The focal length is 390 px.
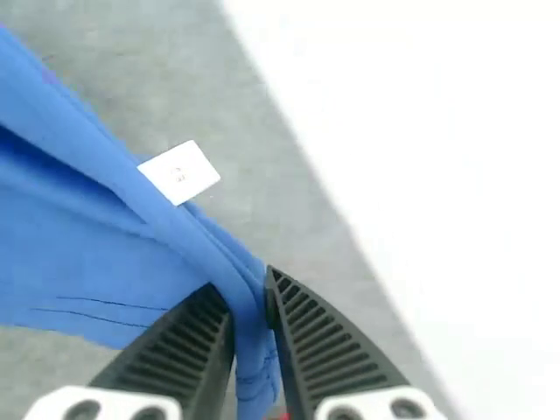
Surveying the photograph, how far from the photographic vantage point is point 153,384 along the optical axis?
8.0cm

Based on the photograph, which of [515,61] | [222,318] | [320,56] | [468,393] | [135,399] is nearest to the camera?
[135,399]

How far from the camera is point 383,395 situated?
0.076 meters

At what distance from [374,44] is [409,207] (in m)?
0.174

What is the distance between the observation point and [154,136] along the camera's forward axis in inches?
14.59

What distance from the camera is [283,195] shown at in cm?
45.9

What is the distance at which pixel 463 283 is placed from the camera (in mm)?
438

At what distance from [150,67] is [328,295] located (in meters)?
0.315

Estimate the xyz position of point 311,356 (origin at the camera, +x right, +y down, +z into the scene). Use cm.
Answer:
(0.5, 3.4, 9.1)

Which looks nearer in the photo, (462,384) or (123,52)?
(123,52)

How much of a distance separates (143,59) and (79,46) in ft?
0.185

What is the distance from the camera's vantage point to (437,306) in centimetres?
48.0

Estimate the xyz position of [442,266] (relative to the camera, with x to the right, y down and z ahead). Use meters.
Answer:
(0.173, 0.063, 0.445)

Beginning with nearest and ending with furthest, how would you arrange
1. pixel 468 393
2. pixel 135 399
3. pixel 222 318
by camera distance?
pixel 135 399 → pixel 222 318 → pixel 468 393

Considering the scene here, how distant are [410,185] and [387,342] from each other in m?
0.224

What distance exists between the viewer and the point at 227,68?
442 millimetres

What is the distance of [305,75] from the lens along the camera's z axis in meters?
0.443

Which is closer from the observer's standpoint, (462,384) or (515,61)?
(515,61)

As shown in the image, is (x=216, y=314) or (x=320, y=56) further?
(x=320, y=56)

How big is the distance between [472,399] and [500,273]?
0.215 meters

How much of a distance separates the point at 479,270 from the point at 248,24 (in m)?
0.379

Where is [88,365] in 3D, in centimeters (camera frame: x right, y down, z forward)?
(-15.3, 11.9, 30.3)

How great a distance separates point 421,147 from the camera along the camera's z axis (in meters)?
0.394
